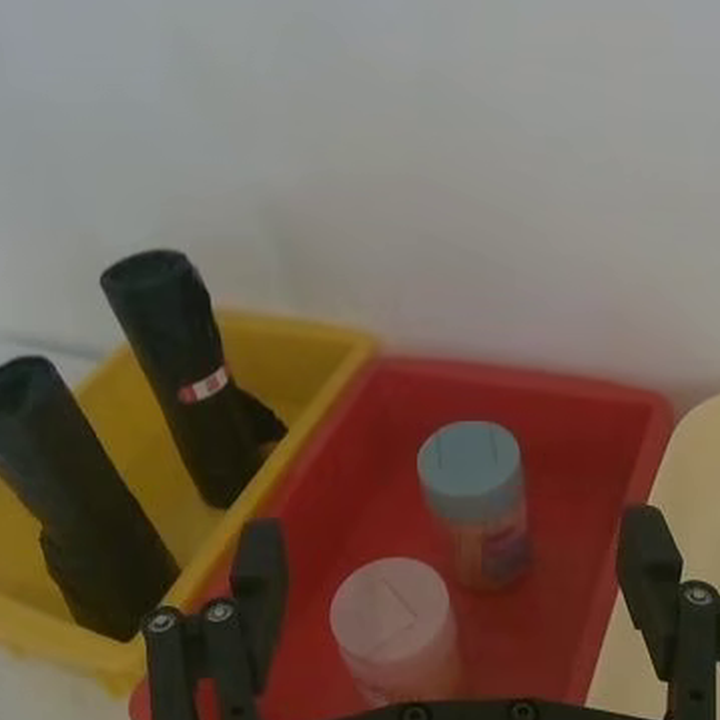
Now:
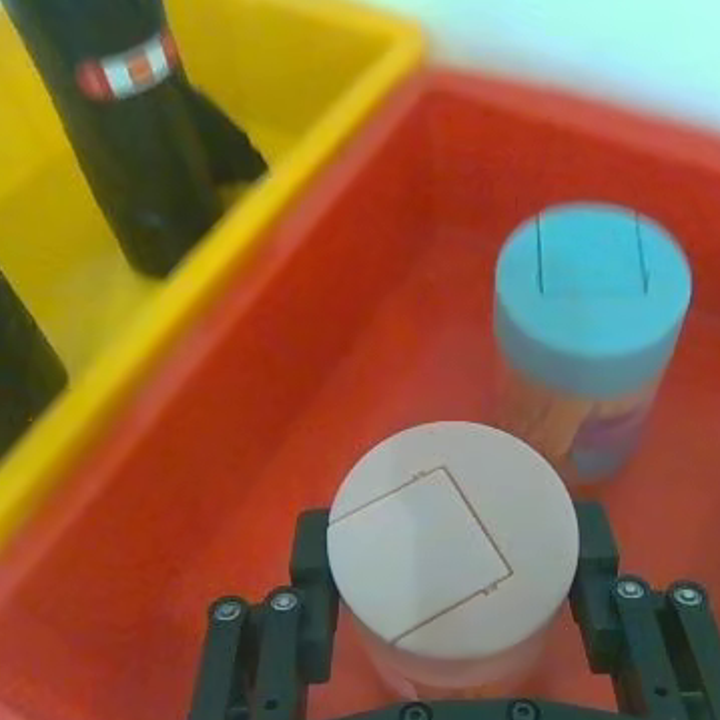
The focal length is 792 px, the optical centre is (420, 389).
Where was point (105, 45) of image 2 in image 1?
[194, 376]
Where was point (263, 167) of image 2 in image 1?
[284, 430]
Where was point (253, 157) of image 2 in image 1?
[278, 425]
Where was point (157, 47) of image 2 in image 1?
[221, 370]
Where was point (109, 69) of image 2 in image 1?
[196, 387]
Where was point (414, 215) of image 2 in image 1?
[380, 445]
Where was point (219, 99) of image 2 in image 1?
[252, 392]
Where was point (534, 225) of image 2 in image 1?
[433, 436]
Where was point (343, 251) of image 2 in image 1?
[337, 470]
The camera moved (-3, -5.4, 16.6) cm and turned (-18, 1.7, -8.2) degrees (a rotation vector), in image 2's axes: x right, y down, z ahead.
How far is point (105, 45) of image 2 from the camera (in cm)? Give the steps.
Match in image 1: (194, 376)
Lens distortion: small
Without the rotation = (194, 376) rotated by (18, -1.7, 8.2) degrees = (176, 79)
Parallax in x = 176 - 105 = 71 px
Pixels from centre = 176 - 420 = -244 px
Depth = (focal length × move right - pixels from centre × move ahead) / parallax = (792 × (-3) - (-244) × 16.6) / 71 = (-2376 - (-4050.4)) / 71 = 1674.4 / 71 = 23.6 cm
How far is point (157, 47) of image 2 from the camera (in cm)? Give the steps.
Match in image 1: (221, 370)
Lens distortion: small
Without the rotation = (221, 370) rotated by (18, -1.7, 8.2) degrees = (206, 77)
Parallax in x = 206 - 157 = 49 px
Pixels from centre = 206 - 420 = -214 px
Depth = (focal length × move right - pixels from centre × move ahead) / parallax = (792 × (-3) - (-214) × 16.6) / 49 = (-2376 - (-3552.4)) / 49 = 1176.4 / 49 = 24.0 cm
